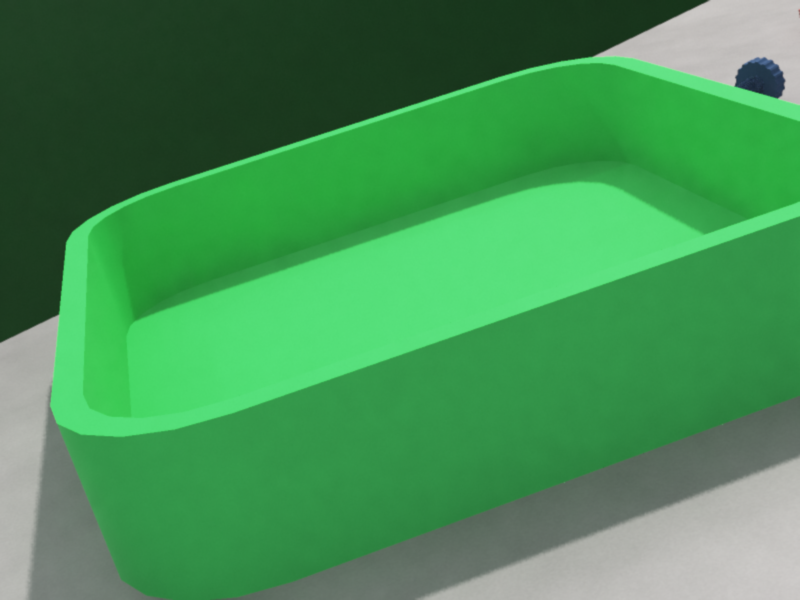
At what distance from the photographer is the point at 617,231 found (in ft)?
1.34

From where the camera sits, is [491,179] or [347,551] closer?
[347,551]

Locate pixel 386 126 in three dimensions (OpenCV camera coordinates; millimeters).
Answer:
(-5, -65, 475)

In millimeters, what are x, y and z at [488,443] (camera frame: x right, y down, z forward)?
(19, 31, 271)

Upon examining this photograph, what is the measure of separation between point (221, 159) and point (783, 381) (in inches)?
22.48

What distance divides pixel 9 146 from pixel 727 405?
0.54 m

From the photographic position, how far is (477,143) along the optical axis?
19.10 inches

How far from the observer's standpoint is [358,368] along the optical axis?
26.0cm

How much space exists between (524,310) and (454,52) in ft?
2.23

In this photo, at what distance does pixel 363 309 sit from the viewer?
404 mm

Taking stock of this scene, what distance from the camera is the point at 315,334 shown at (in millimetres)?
395

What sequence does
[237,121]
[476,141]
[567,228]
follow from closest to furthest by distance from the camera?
[567,228]
[476,141]
[237,121]

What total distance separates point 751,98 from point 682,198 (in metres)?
0.06

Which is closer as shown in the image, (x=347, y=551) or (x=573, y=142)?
(x=347, y=551)

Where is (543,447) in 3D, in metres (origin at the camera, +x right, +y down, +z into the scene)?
(0.031, 0.032, 0.275)

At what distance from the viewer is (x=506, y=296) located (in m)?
0.38

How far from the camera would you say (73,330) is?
1.102 feet

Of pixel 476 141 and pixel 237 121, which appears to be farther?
pixel 237 121

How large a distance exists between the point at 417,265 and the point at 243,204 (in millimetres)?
81

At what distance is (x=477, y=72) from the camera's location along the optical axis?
36.82 inches

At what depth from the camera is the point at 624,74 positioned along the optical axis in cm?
44.8

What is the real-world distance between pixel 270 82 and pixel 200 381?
1.544 ft

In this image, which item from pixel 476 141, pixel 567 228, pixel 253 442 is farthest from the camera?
pixel 476 141
